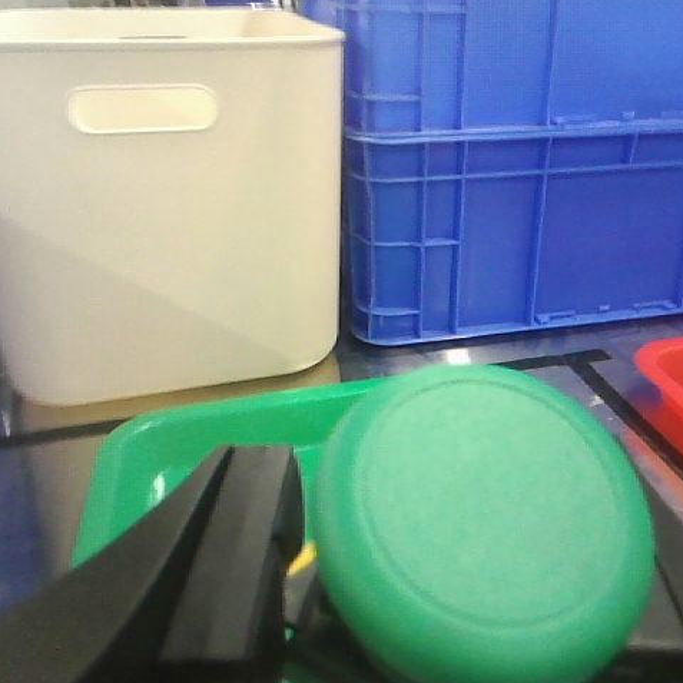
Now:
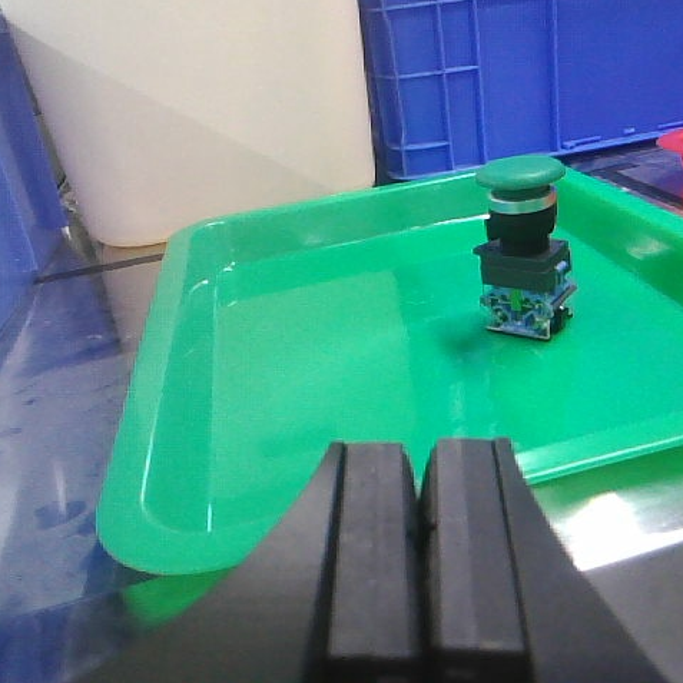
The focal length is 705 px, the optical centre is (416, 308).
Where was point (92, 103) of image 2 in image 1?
[31, 268]
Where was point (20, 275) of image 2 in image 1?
out of view
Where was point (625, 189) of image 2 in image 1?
[595, 401]
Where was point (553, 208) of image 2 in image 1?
hidden
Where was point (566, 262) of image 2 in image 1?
hidden
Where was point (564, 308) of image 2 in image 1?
hidden
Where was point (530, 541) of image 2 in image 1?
on the gripper
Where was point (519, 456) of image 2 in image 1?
out of view
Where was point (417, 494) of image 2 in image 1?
on the gripper
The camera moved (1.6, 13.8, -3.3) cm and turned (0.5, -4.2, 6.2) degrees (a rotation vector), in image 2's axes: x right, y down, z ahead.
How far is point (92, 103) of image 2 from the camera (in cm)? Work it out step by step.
In image 1: (31, 268)
Lens distortion: small
With the camera's turn undone = (31, 268) rotated by (-0.5, 4.2, -6.2) degrees = (94, 313)
Disparity in y = 313 - 103 = 210 px
Pixels from centre = 313 - 308 = 5 px
Depth = (focal length * move down - pixels from centre * move ahead) / disparity = (705 * 13.8 - 5 * (-3.3)) / 210 = (9729 - (-16.5)) / 210 = 9745.5 / 210 = 46.4 cm
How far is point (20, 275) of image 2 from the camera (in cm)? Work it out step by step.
In image 1: out of view, so can't triangulate
Depth by eye ~ 45.7 cm
